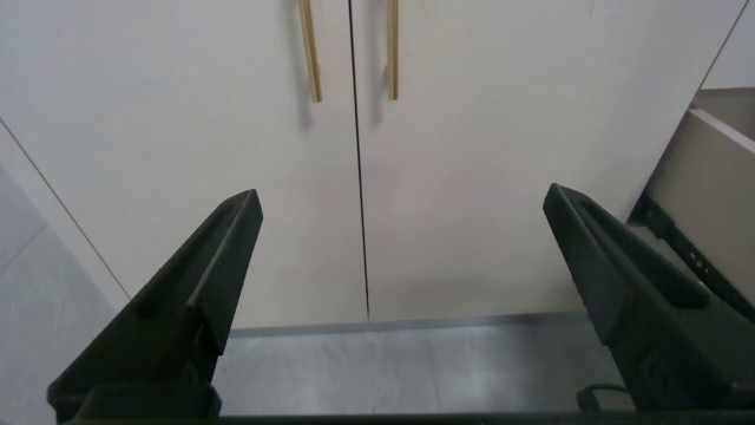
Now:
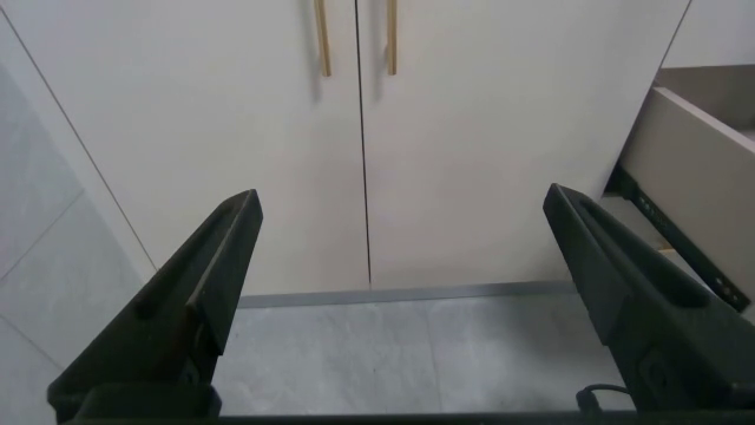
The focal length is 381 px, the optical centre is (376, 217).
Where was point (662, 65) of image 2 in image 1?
[702, 85]
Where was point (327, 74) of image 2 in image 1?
[317, 98]
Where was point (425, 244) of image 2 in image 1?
[429, 275]
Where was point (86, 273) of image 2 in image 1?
[48, 318]
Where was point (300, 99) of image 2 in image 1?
[287, 125]
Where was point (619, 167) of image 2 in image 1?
[650, 195]
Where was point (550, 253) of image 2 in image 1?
[565, 279]
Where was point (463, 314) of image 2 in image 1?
[468, 344]
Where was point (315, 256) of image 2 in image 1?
[308, 289]
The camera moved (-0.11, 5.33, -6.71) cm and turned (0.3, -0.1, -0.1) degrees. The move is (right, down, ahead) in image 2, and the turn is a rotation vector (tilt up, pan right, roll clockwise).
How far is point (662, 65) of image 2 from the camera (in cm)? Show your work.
Match in image 1: (702, 85)
Lens distortion: small
With the camera's turn undone = (702, 85) rotated by (-0.3, 0.1, 0.1) degrees = (703, 88)
Disparity in x = 703 - 662 = 41 px
Pixels from centre = 703 - 376 = 327 px
Depth = (focal length · move right - pixels from centre · move ahead) / disparity = (381 · (-0.11) - 327 · (-6.71)) / 41 = (-41.91 - (-2194.17)) / 41 = 2152.26 / 41 = 52.5 cm
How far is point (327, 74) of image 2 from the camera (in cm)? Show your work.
Match in image 1: (317, 98)
Lens distortion: small
With the camera's turn undone = (317, 98) rotated by (-0.3, 0.1, 0.1) degrees = (318, 100)
Disparity in y = 100 - 74 = 26 px
Pixels from centre = 100 - 217 = -117 px
Depth = (focal length · move down - pixels from centre · move ahead) / disparity = (381 · 5.33 - (-117) · (-6.71)) / 26 = (2030.73 - 785.07) / 26 = 1245.66 / 26 = 47.9 cm
